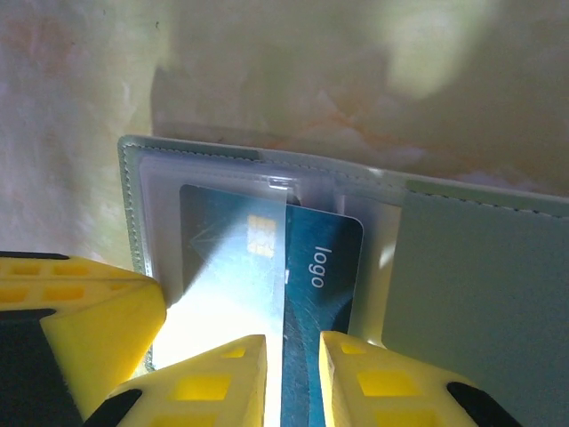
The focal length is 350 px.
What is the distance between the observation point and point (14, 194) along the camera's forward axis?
0.204m

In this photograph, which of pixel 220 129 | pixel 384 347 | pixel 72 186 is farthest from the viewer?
pixel 72 186

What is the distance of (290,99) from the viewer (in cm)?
9.3

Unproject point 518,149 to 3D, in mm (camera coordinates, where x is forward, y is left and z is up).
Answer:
(69, -47, 13)

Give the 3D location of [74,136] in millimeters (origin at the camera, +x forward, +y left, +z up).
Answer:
(154, 95, 35)

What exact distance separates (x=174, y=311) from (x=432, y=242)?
92 millimetres

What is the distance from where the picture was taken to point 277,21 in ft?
0.293

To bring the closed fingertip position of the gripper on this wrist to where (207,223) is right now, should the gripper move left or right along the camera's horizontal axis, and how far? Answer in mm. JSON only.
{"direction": "left", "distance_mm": 25}

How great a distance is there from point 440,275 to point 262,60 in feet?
0.233

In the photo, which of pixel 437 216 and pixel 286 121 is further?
pixel 286 121

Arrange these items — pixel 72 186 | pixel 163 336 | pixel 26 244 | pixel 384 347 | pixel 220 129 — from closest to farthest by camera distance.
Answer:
pixel 384 347
pixel 220 129
pixel 163 336
pixel 72 186
pixel 26 244

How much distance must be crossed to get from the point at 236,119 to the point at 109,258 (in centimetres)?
10.4

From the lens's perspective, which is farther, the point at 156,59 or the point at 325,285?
the point at 156,59

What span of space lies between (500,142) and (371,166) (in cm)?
2.8

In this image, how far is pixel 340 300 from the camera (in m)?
0.088

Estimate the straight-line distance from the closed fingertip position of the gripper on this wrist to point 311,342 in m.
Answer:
0.006

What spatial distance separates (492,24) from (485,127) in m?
0.019

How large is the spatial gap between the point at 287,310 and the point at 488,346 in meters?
0.048

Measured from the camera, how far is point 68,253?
0.185 m

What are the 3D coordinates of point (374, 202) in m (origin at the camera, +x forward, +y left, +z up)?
(0.081, -0.021, 0.003)

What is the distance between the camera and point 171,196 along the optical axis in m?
0.108

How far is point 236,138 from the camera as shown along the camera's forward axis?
10.6 centimetres

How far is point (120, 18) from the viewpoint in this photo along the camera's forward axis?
11.9cm

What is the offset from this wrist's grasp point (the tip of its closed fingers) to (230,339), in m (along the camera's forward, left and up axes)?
(0.020, 0.020, -0.004)

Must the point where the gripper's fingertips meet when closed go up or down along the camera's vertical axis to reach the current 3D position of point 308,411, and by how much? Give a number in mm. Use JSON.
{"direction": "down", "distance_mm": 22}

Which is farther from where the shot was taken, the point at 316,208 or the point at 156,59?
the point at 156,59

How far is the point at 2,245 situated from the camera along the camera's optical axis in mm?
236
